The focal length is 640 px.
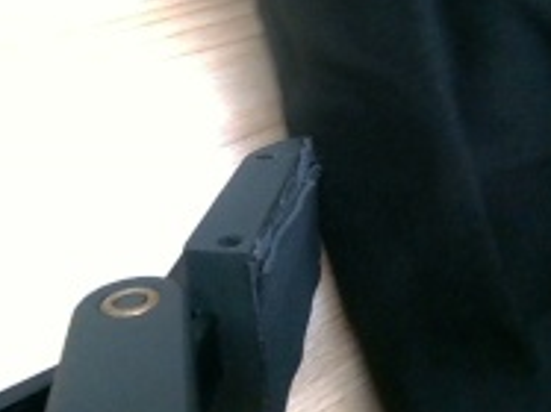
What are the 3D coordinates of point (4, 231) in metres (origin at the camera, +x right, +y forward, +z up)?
(-0.039, 0.105, -0.004)

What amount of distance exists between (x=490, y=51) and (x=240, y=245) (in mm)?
54

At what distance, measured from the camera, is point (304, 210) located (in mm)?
89

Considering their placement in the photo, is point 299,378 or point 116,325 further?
point 299,378

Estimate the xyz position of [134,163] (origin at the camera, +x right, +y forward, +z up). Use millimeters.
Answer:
(-22, 111, 7)

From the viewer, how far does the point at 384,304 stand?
9.6cm

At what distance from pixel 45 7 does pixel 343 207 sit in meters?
0.062

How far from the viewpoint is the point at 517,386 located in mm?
95

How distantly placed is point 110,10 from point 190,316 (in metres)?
0.067

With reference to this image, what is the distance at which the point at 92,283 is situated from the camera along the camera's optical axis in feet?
0.343

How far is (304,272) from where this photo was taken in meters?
0.090

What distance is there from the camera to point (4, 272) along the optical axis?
10.3cm

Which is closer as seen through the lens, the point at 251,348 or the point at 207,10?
the point at 251,348

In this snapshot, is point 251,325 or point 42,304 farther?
point 42,304

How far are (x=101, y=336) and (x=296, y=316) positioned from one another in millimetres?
28

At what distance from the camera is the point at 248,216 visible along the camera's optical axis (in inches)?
3.05

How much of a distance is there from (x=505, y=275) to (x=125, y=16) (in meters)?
0.079

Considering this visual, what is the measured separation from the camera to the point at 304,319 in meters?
0.091

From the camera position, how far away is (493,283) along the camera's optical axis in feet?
0.300

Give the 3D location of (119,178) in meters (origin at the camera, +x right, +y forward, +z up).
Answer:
(-0.024, 0.110, 0.005)

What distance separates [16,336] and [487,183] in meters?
0.073
